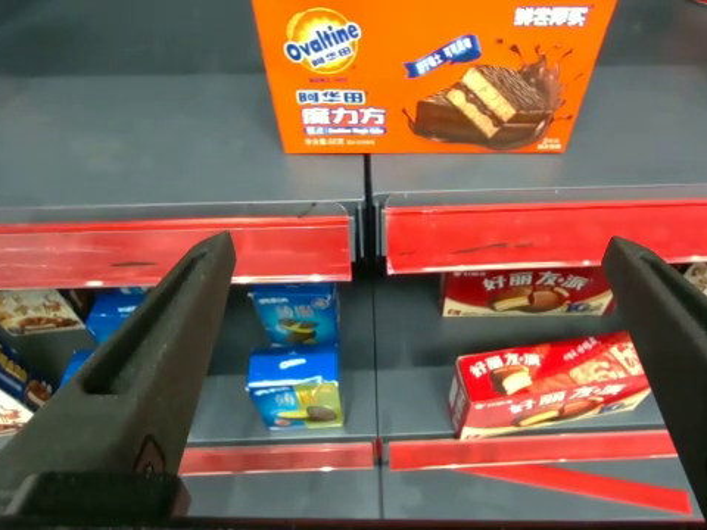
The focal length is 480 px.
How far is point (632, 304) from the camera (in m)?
0.111
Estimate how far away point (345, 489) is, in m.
0.662
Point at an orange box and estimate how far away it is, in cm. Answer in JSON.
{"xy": [408, 75], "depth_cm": 26.5}
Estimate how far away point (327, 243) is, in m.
0.283
